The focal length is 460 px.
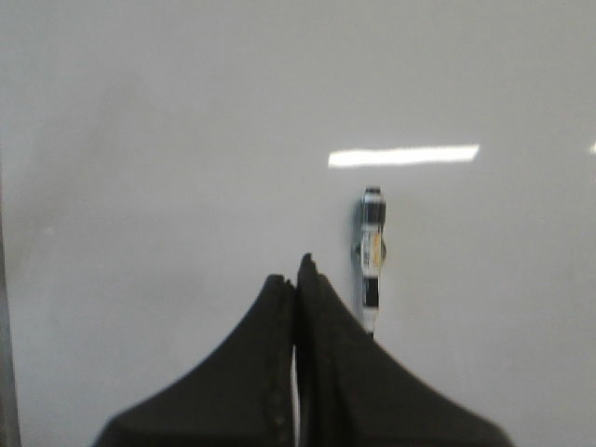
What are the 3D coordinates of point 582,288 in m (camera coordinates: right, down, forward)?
(0.257, 0.078, 0.418)

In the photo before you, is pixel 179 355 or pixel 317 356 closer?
pixel 317 356

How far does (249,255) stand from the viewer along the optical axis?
1.359 ft

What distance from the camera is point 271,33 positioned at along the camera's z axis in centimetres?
39.8

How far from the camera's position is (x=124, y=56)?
1.306ft

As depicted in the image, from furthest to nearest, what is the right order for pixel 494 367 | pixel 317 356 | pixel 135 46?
1. pixel 494 367
2. pixel 135 46
3. pixel 317 356

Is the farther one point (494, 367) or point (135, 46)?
point (494, 367)

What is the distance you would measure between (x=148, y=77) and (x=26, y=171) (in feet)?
0.444

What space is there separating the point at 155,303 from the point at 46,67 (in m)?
0.227

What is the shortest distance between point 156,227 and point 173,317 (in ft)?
0.273

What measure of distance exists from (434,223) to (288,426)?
37.1 centimetres

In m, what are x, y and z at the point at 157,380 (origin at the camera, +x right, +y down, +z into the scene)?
(-0.129, 0.163, 0.423)

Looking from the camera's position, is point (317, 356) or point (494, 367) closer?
point (317, 356)

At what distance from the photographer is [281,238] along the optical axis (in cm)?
41.3

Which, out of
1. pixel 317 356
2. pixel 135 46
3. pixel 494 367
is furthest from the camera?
pixel 494 367

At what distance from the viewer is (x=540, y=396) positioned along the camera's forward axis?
0.426 meters

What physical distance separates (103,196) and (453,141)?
1.033 feet

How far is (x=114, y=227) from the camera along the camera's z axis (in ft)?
1.345

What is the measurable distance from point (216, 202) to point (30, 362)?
22.4cm

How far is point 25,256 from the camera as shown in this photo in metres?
0.410

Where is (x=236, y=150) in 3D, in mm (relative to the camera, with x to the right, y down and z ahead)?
(-56, -47, 406)

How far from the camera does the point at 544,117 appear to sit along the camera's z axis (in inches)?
15.96

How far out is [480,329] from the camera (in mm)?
421
